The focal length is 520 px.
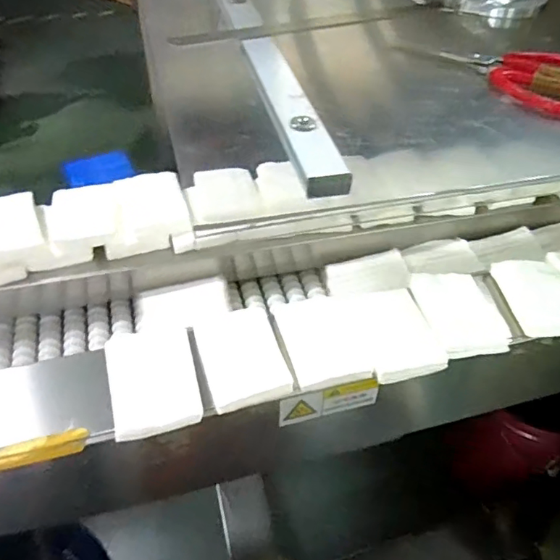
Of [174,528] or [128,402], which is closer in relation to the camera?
[128,402]

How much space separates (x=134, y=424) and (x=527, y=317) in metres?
0.411

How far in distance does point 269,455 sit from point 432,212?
2.169 feet

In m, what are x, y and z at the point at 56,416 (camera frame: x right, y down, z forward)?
(-0.235, 0.144, 0.550)

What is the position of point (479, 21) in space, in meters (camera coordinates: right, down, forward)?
(0.221, -0.287, 0.560)

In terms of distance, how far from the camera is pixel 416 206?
2.149ft

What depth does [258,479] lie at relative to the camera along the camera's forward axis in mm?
1257

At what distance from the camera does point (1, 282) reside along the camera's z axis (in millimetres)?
574

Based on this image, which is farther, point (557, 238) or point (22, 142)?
point (22, 142)

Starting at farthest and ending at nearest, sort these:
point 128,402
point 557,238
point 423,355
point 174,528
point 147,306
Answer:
1. point 174,528
2. point 557,238
3. point 147,306
4. point 423,355
5. point 128,402

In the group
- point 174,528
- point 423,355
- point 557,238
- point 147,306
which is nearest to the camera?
point 423,355

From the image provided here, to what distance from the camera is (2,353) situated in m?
0.595

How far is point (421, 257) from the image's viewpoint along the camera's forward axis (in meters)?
0.667

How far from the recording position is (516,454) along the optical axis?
1232 mm

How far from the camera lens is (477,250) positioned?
68.7 centimetres

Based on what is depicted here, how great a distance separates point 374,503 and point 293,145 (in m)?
1.256

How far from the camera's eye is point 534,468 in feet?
3.951

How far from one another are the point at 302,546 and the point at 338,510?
131 millimetres

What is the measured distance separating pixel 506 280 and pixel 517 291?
0.019 metres

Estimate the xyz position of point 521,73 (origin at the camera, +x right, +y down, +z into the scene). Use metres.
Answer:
(0.206, -0.176, 0.431)

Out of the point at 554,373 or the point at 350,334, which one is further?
the point at 554,373

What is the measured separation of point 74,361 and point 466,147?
0.588m

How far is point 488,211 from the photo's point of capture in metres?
0.688
